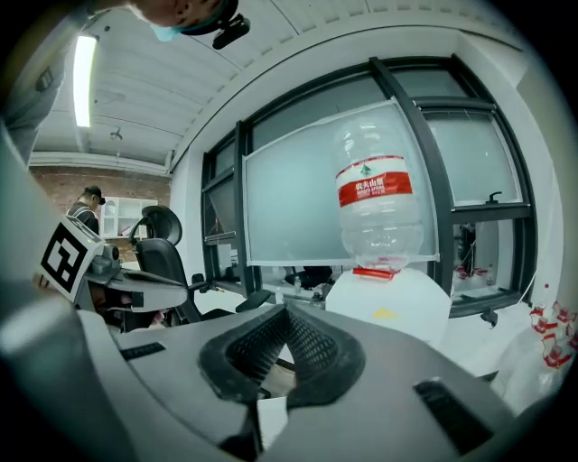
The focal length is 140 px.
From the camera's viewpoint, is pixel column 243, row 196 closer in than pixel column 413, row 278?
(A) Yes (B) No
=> (B)
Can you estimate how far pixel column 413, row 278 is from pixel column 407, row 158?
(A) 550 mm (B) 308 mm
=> (B)
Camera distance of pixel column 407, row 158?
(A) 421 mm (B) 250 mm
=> (B)
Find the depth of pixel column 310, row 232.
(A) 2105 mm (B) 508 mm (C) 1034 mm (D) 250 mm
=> (C)
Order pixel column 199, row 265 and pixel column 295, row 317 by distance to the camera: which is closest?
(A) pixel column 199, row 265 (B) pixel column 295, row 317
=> (B)
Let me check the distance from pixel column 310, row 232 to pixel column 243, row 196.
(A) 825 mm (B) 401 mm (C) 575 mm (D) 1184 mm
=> (A)
